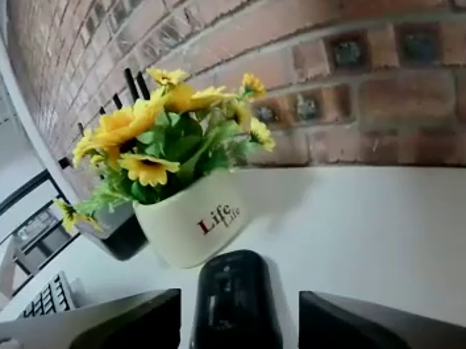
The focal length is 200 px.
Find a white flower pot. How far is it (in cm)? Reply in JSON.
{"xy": [196, 223], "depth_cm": 18.4}
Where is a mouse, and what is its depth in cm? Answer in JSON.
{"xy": [236, 324], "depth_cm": 10.8}
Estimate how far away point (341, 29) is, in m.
0.164
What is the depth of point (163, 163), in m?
0.117
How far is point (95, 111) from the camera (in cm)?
57.2
